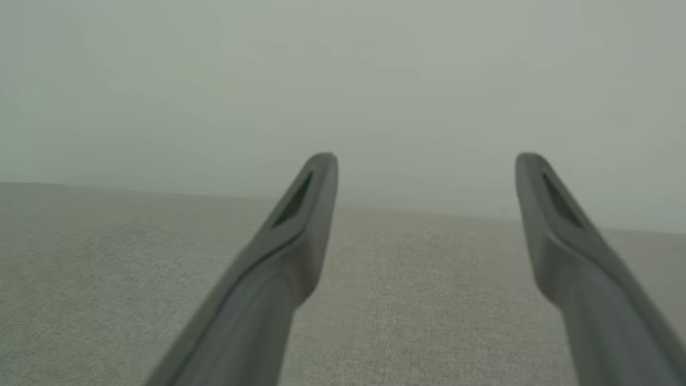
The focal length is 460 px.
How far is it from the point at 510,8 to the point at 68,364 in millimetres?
549

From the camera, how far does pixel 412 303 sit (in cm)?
35.0

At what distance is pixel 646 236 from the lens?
0.419 m

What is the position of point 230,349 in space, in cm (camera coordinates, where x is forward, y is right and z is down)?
(7.2, -1.6, 2.3)

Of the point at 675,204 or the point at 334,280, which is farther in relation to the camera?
the point at 675,204

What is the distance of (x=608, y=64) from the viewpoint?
1.687 feet

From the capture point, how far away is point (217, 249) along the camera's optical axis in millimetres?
444

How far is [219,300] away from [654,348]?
2.56 inches

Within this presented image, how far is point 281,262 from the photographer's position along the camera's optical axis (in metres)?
0.086

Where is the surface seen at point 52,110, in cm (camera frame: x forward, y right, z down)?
(86.1, -50.4, -14.8)

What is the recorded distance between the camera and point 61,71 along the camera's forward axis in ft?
2.670

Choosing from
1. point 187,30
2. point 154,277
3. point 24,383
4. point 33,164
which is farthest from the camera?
point 33,164

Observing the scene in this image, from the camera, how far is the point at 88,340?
13.91 inches

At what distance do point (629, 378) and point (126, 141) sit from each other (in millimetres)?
881

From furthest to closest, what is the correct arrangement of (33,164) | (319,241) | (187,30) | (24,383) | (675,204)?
(33,164) → (187,30) → (675,204) → (24,383) → (319,241)

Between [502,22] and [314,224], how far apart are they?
53.7cm

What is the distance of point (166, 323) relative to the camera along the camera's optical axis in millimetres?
360

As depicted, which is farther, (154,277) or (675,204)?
(675,204)

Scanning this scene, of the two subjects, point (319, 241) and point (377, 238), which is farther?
point (377, 238)

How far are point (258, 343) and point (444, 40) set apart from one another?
56.5 centimetres

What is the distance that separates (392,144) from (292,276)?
58.9cm

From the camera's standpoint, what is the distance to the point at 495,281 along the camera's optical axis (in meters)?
0.364

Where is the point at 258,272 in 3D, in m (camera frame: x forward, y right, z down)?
(0.083, -0.014, 0.013)
